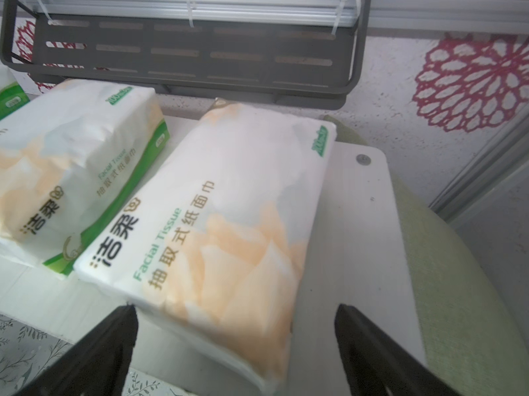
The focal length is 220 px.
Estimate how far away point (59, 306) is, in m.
0.131
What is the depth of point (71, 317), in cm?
12.8
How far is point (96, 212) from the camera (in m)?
0.146
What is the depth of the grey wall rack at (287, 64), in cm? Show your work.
True size: about 47.9 cm
Opposite edges: (0, 54), (363, 54)
Size in the image = 363 - 0 = 363 px
Distance = focal length * true size / size in the image = 220 * 47.9 / 363 = 29.0 cm
